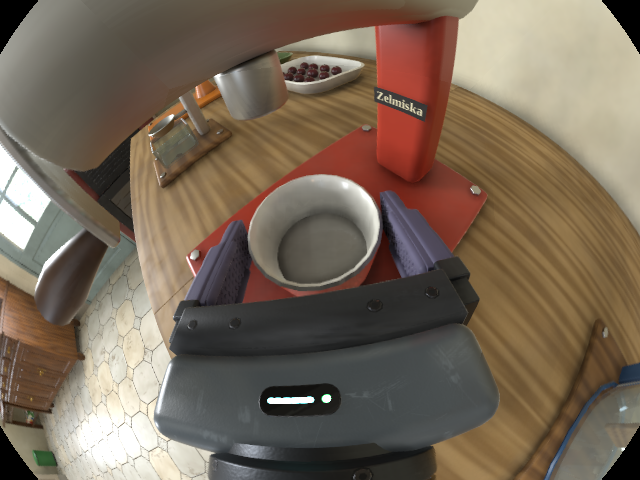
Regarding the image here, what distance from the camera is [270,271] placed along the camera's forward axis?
12.5 centimetres

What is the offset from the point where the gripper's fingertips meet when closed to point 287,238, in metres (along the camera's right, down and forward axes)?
(-0.021, 0.011, 0.021)

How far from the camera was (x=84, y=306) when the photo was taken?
1177 millimetres

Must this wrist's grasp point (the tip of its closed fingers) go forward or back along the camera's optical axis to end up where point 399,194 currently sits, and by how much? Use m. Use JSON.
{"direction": "forward", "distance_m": 0.033}

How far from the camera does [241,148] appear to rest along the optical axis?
0.282 m

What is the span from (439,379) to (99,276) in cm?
227.6

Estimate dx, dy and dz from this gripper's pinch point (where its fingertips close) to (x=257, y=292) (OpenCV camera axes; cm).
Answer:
(-4.3, 5.2, 0.9)

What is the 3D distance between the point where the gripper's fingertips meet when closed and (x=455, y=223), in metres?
0.119

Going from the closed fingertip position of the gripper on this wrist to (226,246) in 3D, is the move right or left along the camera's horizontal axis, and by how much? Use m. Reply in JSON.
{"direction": "left", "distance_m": 0.050}

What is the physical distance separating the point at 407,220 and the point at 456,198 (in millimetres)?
109

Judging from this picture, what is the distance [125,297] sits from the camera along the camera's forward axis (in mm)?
1207

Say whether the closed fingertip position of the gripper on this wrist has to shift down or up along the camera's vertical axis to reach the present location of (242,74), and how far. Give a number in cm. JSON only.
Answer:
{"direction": "up", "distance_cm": 4.0}

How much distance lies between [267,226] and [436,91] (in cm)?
14.9

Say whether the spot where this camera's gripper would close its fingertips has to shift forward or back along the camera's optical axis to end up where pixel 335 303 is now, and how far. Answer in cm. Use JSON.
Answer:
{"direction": "back", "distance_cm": 8.9}

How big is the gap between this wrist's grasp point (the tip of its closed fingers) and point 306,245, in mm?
23

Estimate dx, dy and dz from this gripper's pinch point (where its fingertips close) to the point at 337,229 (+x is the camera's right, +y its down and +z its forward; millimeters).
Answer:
(18, 4, 18)

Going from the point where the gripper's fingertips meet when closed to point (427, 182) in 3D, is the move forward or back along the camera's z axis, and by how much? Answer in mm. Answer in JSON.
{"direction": "forward", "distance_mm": 36}

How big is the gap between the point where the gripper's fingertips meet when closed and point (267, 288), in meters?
0.061

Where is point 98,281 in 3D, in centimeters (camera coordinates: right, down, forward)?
(-193.4, 36.2, 123.3)

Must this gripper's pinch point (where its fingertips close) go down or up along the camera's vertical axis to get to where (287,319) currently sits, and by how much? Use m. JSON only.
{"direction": "down", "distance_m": 0.035}
